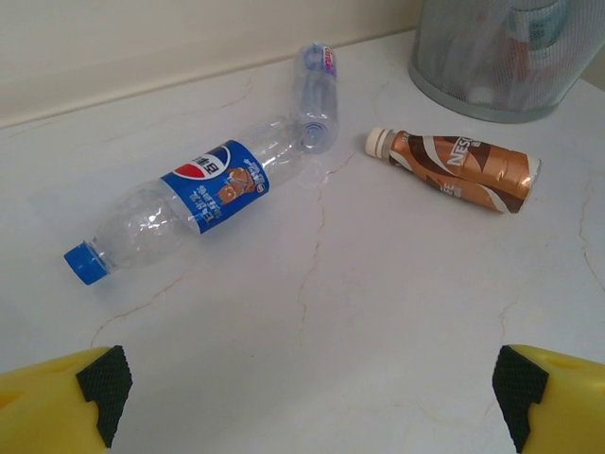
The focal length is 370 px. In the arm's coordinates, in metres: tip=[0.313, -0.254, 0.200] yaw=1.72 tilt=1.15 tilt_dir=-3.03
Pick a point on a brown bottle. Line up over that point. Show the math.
Brown bottle: pixel (484, 174)
Going straight down, the gripper lands: below the picture
Offset right in the picture ≈ 0.172 m
Offset up in the picture ≈ 0.221 m
Picture right, in the arm's axes = (cos(yaw), sin(yaw)) = (cos(1.72), sin(1.72)) = (-0.149, 0.989)
Picture up, in the arm's axes = (-sin(yaw), cos(yaw)) = (-0.989, -0.149)
Move = offset right · picture right + offset up · picture up = 0.172 · (-0.149, 0.989) + 0.221 · (-0.989, -0.149) = (-0.244, 0.137) m
New position = tip + move = (0.313, -0.254) + (-0.244, 0.137) = (0.069, -0.117) m
Length of the move = √((-0.244)² + 0.137²) = 0.280 m
Already lined up (within 0.02 m)? 0.280 ≥ 0.02, so no
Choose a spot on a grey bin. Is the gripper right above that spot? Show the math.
Grey bin: pixel (496, 61)
Going straight down, the gripper lands: below the picture
Offset right in the picture ≈ 0.224 m
Offset up in the picture ≈ 0.377 m
Picture right, in the arm's axes = (cos(yaw), sin(yaw)) = (cos(1.72), sin(1.72)) = (-0.149, 0.989)
Picture up, in the arm's axes = (-sin(yaw), cos(yaw)) = (-0.989, -0.149)
Move = offset right · picture right + offset up · picture up = 0.224 · (-0.149, 0.989) + 0.377 · (-0.989, -0.149) = (-0.406, 0.165) m
New position = tip + move = (0.313, -0.254) + (-0.406, 0.165) = (-0.093, -0.089) m
Length of the move = √((-0.406)² + 0.165²) = 0.438 m
Lined up (within 0.02 m)? 0.438 ≥ 0.02, so no
